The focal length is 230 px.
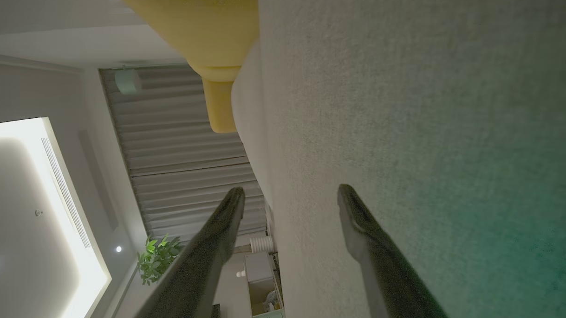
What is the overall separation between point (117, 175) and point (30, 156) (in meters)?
1.233

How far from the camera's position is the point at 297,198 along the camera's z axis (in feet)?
0.753

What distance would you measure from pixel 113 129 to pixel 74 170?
31.17 inches

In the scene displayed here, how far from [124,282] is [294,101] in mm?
4384

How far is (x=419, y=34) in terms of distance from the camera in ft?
0.272

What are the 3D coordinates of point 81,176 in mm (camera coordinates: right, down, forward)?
(-2610, 231, 2944)

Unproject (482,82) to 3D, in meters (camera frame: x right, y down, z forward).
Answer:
(0.058, -0.022, 0.066)

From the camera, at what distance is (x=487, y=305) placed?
0.232 ft

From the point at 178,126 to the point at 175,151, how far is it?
394 millimetres

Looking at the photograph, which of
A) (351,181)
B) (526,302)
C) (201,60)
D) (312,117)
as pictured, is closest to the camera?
(526,302)

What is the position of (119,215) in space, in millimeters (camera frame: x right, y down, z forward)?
(-2621, 912, 3619)

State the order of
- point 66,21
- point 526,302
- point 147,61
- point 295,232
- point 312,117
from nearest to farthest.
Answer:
point 526,302 → point 312,117 → point 295,232 → point 66,21 → point 147,61

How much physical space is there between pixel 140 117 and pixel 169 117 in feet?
1.325

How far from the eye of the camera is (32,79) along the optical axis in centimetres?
236.7

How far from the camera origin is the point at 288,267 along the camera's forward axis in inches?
12.71

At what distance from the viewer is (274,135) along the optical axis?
30.8 cm

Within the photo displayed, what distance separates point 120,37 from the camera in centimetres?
180.5

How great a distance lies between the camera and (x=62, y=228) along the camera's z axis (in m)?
2.568

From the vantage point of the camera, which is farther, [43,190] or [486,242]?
[43,190]

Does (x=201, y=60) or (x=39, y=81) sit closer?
(x=201, y=60)

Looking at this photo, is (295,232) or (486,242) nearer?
(486,242)

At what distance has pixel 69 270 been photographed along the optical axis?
2.539 m

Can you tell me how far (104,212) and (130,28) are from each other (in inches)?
111.96
